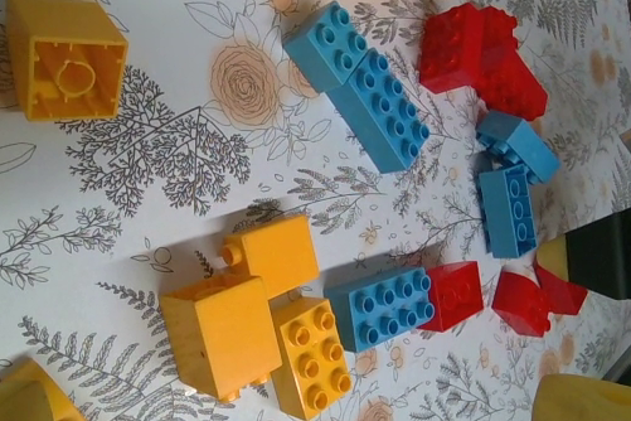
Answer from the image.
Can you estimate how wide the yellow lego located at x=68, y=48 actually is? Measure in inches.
1.5 inches
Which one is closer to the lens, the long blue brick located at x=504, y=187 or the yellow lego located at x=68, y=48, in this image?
the yellow lego
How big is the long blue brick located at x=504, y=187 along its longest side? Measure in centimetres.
6.3 centimetres
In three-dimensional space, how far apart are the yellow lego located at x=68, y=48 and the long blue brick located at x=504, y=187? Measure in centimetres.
28.8 centimetres
